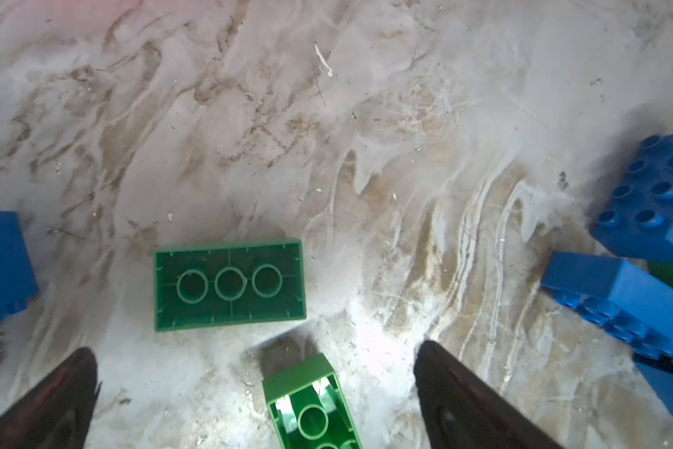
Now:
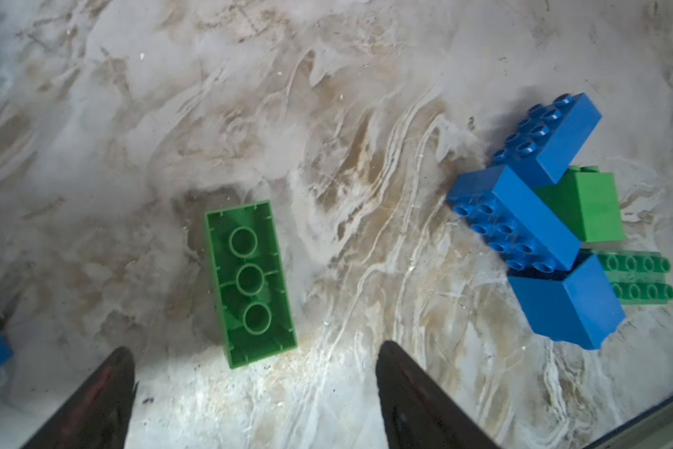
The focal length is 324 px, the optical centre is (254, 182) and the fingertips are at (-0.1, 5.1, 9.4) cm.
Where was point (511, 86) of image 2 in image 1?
[613, 115]
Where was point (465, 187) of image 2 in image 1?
[567, 278]
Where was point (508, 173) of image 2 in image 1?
[628, 270]
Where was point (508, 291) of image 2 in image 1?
[637, 379]
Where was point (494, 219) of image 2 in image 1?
[611, 321]
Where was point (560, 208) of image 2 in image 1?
out of view
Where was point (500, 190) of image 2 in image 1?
[619, 295]
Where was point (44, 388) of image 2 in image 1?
out of view
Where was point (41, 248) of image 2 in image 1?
[115, 443]
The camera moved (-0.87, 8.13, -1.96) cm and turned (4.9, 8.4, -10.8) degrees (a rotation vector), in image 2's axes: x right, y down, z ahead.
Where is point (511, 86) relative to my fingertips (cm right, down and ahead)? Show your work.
Same point in image 1: (613, 115)
Lens distortion: small
Corrected for the turn = (613, 115) rotated by (-4.9, -8.4, 10.8) degrees = (523, 205)
Parallax in y = 205 − 86 = 119 px
Pixels from centre = 205 − 182 = 23 px
Depth = (focal length × move down − pixels from centre × move ahead) / parallax = (324 × 8.13 − 23 × (-1.96)) / 119 = (2634.12 − (-45.08)) / 119 = 2679.2 / 119 = 22.5 cm
Right of the camera ≈ 18.0 cm
Down from the camera ≈ -6.3 cm
Offset = (right, down, depth) − fingertips = (18.0, -6.3, 22.5) − (-0.1, 5.1, 9.4) = (18.1, -11.4, 13.1) cm
Would closing now pinch that exact spot? no
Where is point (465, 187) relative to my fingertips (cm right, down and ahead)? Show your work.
Same point in image 1: (567, 278)
Lens distortion: small
Corrected for the turn = (567, 278) rotated by (-4.9, -8.4, 10.8) degrees = (472, 345)
Parallax in y = 345 − 187 = 158 px
Pixels from centre = 345 − 182 = 163 px
Depth = (focal length × move down − pixels from centre × move ahead) / parallax = (324 × 8.13 − 163 × (-1.96)) / 158 = (2634.12 − (-319.48)) / 158 = 2953.6 / 158 = 18.7 cm
Right of the camera = (x − centre x) × depth / focal length = (465 − 254) × 18.7 / 324 = 12.2 cm
Down from the camera = (y − centre y) × depth / focal length = (187 − 182) × 18.7 / 324 = 0.3 cm
Offset = (right, down, depth) − fingertips = (12.2, 0.3, 18.7) − (-0.1, 5.1, 9.4) = (12.3, -4.8, 9.3) cm
Would closing now pinch that exact spot? no
